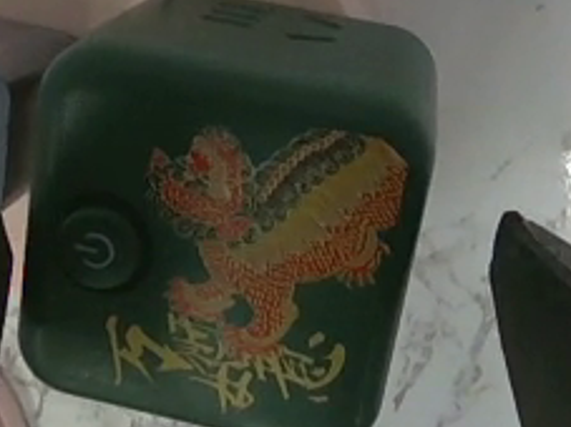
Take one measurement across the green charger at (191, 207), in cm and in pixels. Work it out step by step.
Real size ≈ 5.5 cm
Endpoints: (33, 178), (414, 250)
Size in the image = √((414 - 33)² + (250 - 178)²) = 388 px
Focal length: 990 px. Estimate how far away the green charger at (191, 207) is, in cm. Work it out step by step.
Distance = focal length · real size / size in the image = 990 · 5.5 / 388 = 14.0 cm
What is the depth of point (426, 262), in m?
0.227
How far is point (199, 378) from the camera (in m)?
0.145
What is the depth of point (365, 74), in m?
0.140
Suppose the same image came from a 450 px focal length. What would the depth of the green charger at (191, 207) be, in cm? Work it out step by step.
Distance = focal length · real size / size in the image = 450 · 5.5 / 388 = 6.4 cm
